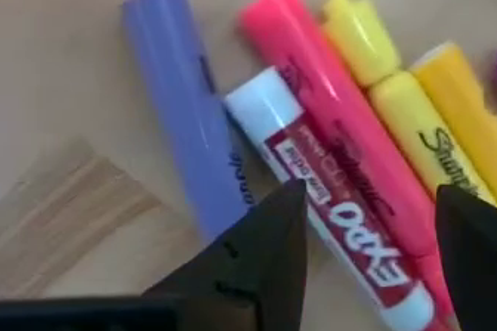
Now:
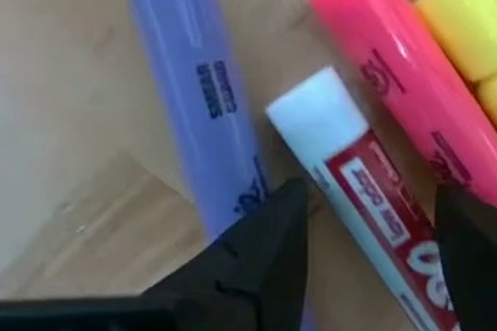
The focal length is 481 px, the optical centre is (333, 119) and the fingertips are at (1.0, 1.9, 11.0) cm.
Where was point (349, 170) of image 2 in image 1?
[282, 146]
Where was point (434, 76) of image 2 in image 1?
[336, 80]
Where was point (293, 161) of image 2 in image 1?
[243, 138]
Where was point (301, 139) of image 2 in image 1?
[249, 122]
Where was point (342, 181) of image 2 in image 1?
[278, 154]
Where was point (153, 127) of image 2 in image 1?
[109, 116]
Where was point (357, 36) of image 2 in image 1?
[279, 47]
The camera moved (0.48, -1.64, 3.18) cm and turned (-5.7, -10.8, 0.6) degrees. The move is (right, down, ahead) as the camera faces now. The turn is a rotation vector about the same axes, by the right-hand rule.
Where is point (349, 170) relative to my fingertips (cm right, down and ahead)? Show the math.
In image 1: (282, 146)
Lens distortion: small
Corrected for the turn = (282, 146) rotated by (5.7, 10.8, -0.6) degrees = (373, 98)
Shift in y = 98 - 170 = -72 px
Pixels from centre = 98 - 119 = -21 px
Depth = (focal length * move down - pixels from centre * move ahead) / shift = (481 * (-1.64) - (-21) * 3.18) / (-72) = (-788.84 - (-66.78)) / (-72) = -722.06 / (-72) = 10.0 cm
Right of the camera = (x - centre x) * depth / focal length = (349 - 333) * 10.0 / 481 = 0.3 cm
Down from the camera = (y - centre y) * depth / focal length = (170 - 119) * 10.0 / 481 = 1.1 cm
From the fingertips = (right, down, depth) - fingertips = (0.3, 1.1, 10.0) - (1.0, 1.9, 11.0) = (-0.7, -0.8, -1.0) cm
If I closed now, would that point be between the fingertips? maybe
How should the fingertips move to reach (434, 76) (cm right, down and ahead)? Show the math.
In image 1: (336, 80)
Lens distortion: small
Corrected for the turn = (336, 80) rotated by (5.7, 10.8, -0.6) degrees = (428, 29)
Shift in y = 29 - 76 = -47 px
Pixels from centre = 29 - 119 = -90 px
Depth = (focal length * move down - pixels from centre * move ahead) / shift = (481 * (-1.64) - (-90) * 3.18) / (-47) = (-788.84 - (-286.2)) / (-47) = -502.64 / (-47) = 10.7 cm
Right of the camera = (x - centre x) * depth / focal length = (434 - 333) * 10.7 / 481 = 2.2 cm
Down from the camera = (y - centre y) * depth / focal length = (76 - 119) * 10.7 / 481 = -1.0 cm
From the fingertips = (right, down, depth) - fingertips = (2.2, -1.0, 10.7) - (1.0, 1.9, 11.0) = (1.2, -2.9, -0.3) cm
If I closed now, would that point be between the fingertips? no
